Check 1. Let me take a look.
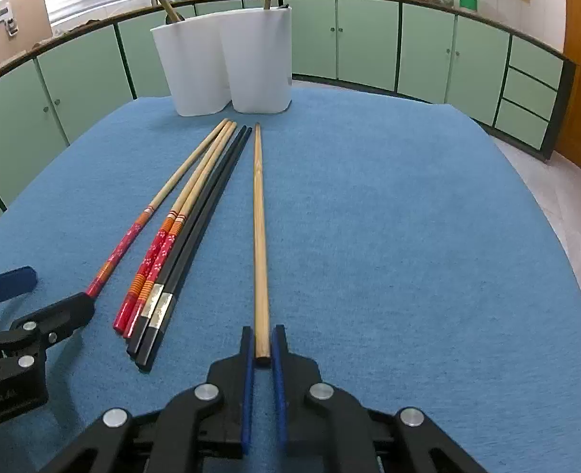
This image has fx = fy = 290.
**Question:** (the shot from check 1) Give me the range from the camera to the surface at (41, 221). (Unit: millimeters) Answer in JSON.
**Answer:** {"result_mm": 199}

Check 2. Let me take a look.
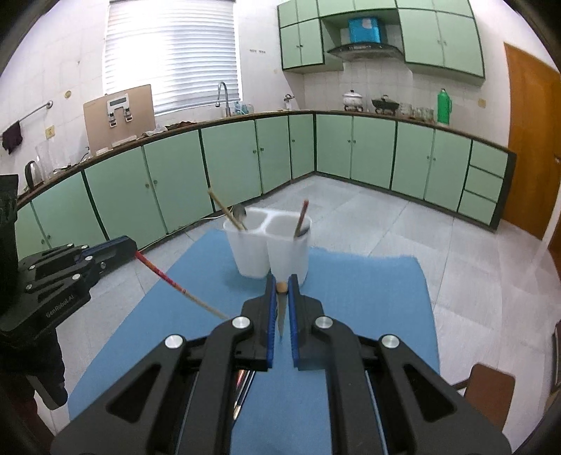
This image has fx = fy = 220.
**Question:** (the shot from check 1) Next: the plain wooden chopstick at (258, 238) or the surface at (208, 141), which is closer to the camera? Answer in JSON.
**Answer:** {"result": "plain wooden chopstick at (258, 238)"}

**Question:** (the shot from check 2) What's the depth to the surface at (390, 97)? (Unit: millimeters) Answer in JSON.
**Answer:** {"result_mm": 1852}

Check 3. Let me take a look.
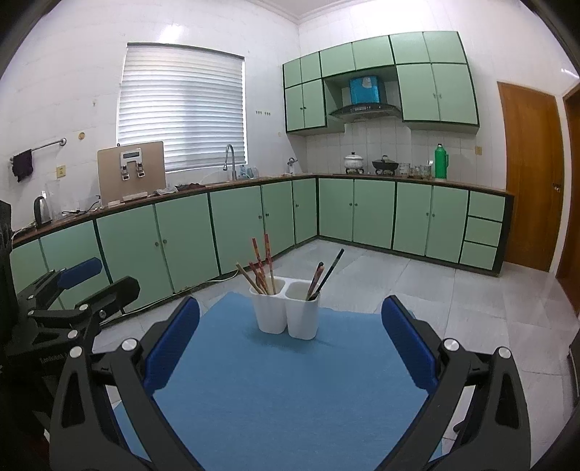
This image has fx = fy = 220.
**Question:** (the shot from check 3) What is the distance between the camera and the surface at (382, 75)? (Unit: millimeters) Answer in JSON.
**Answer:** {"result_mm": 1826}

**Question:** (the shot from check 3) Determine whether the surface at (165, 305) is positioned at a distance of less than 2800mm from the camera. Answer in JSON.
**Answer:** {"result": true}

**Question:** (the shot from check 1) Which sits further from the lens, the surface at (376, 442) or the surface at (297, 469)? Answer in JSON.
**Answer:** {"result": "surface at (297, 469)"}

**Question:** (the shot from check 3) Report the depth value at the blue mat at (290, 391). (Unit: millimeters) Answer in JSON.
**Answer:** {"result_mm": 335}

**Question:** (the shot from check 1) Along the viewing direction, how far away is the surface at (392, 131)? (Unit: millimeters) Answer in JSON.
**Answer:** {"result_mm": 278}

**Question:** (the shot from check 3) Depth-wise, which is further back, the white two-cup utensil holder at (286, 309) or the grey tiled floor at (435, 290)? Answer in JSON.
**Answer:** {"result": "grey tiled floor"}

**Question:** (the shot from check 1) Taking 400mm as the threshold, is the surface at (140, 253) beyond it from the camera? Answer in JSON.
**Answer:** {"result": false}

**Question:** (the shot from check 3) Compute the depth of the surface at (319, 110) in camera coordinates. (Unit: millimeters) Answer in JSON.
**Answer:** {"result_mm": 2301}

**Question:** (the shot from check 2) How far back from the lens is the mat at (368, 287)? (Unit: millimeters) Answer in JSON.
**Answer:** {"result_mm": 382}

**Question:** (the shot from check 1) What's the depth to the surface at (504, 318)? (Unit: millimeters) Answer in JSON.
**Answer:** {"result_mm": 127}

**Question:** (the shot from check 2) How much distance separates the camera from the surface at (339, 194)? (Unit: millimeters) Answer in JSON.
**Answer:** {"result_mm": 1977}

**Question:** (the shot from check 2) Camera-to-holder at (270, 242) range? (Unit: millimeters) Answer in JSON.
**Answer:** {"result_mm": 345}

